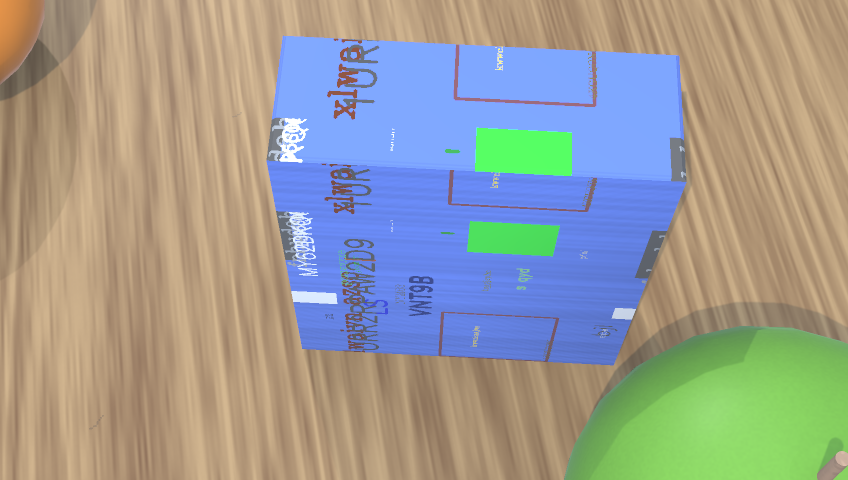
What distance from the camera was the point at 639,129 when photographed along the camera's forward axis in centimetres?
22.4

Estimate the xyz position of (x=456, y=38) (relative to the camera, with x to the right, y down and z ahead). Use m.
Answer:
(0.009, -0.057, 0.343)

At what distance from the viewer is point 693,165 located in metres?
0.325

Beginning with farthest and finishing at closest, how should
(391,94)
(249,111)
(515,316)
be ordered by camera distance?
(249,111), (515,316), (391,94)

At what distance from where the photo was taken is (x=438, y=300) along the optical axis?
0.269 meters

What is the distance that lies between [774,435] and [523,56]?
8.3cm

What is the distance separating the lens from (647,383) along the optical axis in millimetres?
231

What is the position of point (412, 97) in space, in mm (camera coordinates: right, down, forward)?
(-2, -26, 227)

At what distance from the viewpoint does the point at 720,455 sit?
0.693 feet

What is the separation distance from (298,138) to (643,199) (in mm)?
65

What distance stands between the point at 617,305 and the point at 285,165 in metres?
0.086

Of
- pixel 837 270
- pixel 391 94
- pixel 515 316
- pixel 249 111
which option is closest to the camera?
pixel 391 94

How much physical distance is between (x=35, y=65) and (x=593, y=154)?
0.601ft

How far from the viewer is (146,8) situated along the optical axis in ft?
1.138

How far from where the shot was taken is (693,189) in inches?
12.65

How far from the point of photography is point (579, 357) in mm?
293

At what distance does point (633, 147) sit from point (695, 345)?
42 mm

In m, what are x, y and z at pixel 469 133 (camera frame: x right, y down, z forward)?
(0.008, -0.019, 0.223)

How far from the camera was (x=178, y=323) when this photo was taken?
30.1 centimetres

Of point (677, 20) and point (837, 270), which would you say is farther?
point (677, 20)

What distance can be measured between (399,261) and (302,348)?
0.180 ft

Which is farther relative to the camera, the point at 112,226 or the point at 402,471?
the point at 112,226
